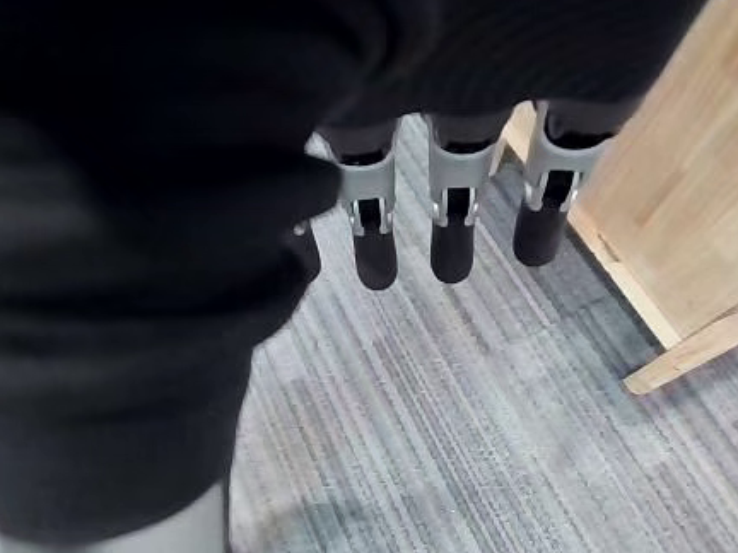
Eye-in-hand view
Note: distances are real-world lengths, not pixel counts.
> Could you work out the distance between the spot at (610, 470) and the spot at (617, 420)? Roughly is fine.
6 centimetres.
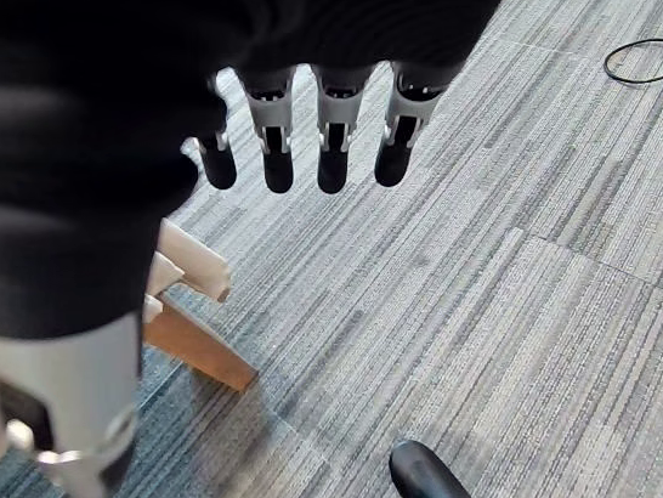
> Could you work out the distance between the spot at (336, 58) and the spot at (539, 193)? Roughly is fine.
76 centimetres.
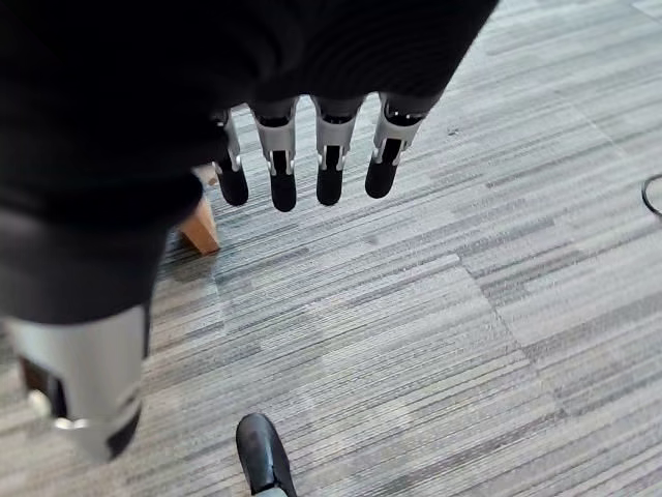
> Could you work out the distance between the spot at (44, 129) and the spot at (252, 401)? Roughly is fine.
58 centimetres.
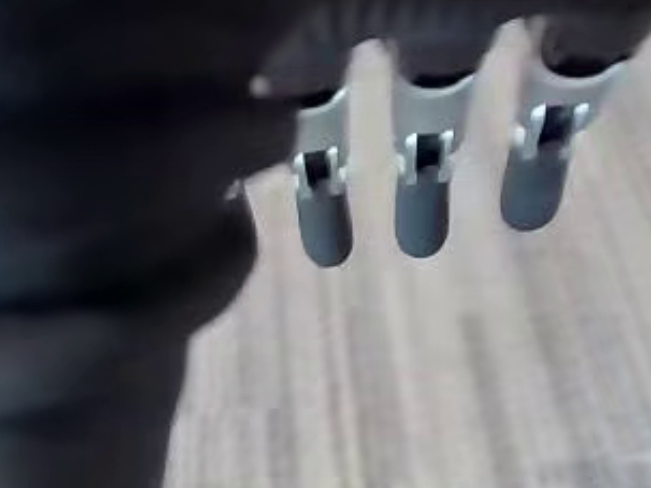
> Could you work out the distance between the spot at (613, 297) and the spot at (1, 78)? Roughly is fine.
60 centimetres.
